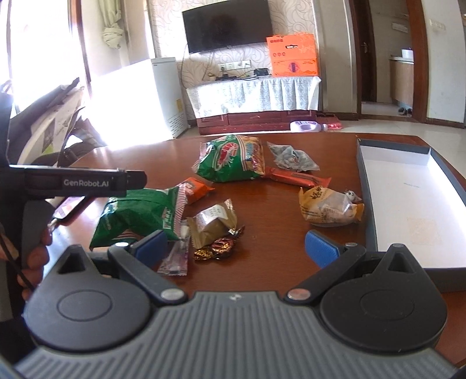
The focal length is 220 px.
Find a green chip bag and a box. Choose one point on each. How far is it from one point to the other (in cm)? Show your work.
Green chip bag: pixel (227, 158), depth ≈ 36.7 cm
Box: pixel (293, 54), depth ≈ 156.0 cm
Difference across the image ≈ 113.6 cm
Depth difference = 156.0 - 36.7 = 119.3 cm
Total distance = √(difference across the image² + depth difference²) = √(113.6² + 119.3²) = 164.7 cm
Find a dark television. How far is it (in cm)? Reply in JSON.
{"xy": [232, 22], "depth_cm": 180.2}
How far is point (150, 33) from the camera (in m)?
2.02
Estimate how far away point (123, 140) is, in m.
2.18
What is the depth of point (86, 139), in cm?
127.3
